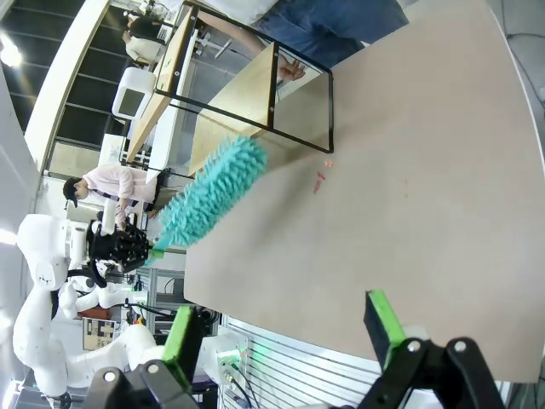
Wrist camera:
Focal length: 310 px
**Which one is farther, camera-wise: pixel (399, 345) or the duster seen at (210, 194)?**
The duster seen at (210, 194)

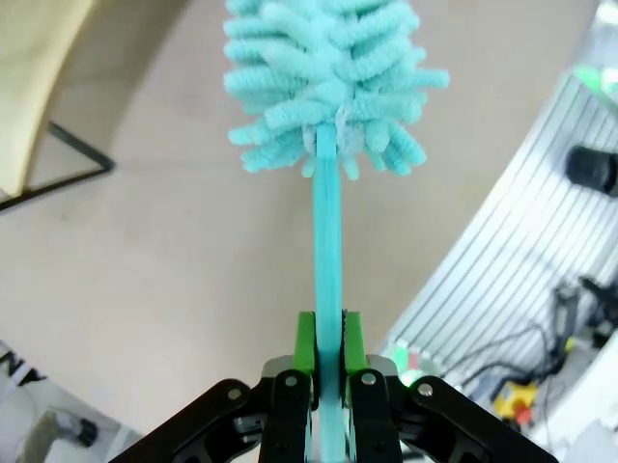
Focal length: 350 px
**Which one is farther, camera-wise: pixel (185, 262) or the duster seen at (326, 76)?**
Pixel (185, 262)

